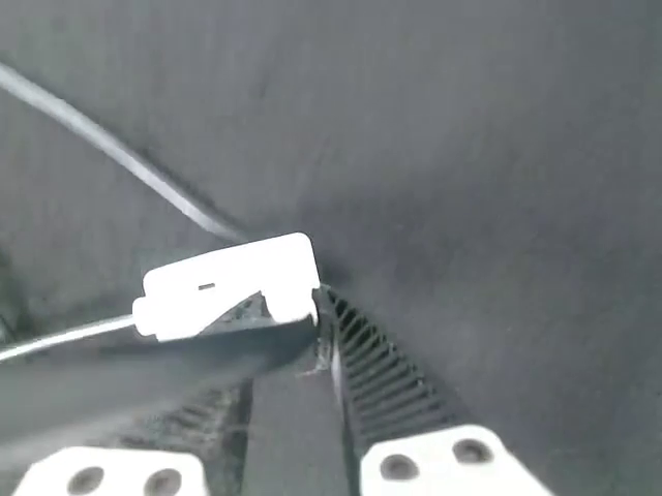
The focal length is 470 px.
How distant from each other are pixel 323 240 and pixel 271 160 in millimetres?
34

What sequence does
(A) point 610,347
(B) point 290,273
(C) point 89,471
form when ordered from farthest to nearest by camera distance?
(A) point 610,347
(B) point 290,273
(C) point 89,471

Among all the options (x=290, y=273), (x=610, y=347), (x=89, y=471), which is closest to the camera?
(x=89, y=471)

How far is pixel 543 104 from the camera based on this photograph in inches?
6.59

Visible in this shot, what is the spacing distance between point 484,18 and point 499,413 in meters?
0.146

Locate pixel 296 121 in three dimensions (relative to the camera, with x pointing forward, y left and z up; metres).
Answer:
(0.165, 0.010, 0.042)

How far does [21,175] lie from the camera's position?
16.3cm

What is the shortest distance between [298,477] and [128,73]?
161mm

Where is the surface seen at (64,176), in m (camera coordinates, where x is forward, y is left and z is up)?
(0.164, 0.091, 0.022)

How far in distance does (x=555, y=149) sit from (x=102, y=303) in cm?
17.3

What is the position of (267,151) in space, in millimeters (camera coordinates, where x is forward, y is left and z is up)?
(166, 20, 32)

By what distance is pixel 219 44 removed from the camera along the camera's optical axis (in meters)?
0.160

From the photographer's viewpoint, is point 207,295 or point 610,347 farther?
point 610,347

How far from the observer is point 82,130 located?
0.161 metres

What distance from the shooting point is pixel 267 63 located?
0.529ft

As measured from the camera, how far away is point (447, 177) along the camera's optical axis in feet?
0.556

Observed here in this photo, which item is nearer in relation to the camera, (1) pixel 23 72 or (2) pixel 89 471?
(2) pixel 89 471

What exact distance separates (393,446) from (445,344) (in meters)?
0.108

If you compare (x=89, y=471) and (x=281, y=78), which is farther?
(x=281, y=78)

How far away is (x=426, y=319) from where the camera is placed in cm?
17.7

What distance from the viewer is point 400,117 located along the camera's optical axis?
6.53 inches

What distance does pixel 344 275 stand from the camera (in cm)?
17.3

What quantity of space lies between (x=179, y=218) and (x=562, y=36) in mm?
149
